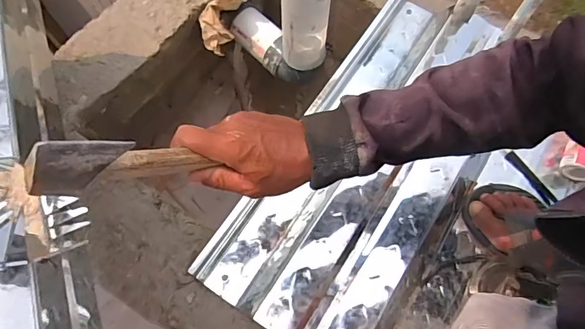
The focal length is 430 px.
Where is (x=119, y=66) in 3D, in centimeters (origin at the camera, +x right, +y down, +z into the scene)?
(-28.9, -16.4, 73.0)

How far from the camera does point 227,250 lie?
0.623m

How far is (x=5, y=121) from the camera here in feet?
1.246

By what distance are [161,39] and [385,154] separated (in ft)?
1.720

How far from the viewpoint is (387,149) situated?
37.9 centimetres

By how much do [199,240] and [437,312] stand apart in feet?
1.157

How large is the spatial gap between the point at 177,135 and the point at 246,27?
52.7 cm

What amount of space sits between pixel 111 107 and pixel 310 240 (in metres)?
0.415

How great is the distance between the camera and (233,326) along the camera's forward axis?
597mm

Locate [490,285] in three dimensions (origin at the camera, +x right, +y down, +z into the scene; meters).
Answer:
(0.269, 0.165, 0.572)

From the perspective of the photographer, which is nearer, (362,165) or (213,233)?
(362,165)

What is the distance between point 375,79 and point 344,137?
1.227ft

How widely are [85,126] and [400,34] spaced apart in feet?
1.823

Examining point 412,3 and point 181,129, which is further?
point 412,3

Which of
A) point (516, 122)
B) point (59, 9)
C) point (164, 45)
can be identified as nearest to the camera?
point (516, 122)

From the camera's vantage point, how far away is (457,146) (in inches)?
15.43

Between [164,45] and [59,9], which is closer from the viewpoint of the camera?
[164,45]

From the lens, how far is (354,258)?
1.901 ft

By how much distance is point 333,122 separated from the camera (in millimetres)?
375

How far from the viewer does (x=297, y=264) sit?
57.6 centimetres

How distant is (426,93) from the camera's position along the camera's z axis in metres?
0.366

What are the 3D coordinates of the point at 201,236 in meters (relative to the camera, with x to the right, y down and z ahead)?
(-0.131, 0.104, 0.630)

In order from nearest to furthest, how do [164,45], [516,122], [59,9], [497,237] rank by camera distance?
1. [516,122]
2. [497,237]
3. [164,45]
4. [59,9]
